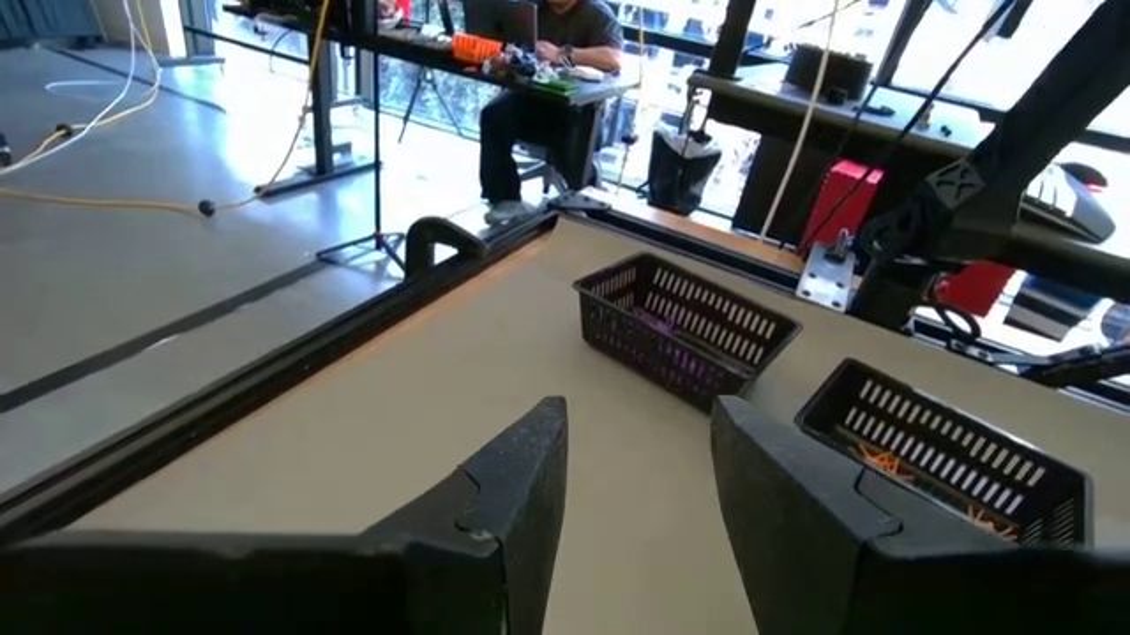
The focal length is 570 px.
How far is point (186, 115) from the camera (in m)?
3.37
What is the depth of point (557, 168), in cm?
240.4
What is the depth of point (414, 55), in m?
1.96
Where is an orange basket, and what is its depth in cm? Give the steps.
Pixel: (472, 50)
Opposite edges: (452, 48), (502, 48)
Apparent span = 502 - 452 = 50 px
True span ≈ 16.7 cm
Depth = focal length · true span / apparent span = 570 · 16.7 / 50 = 190.4 cm
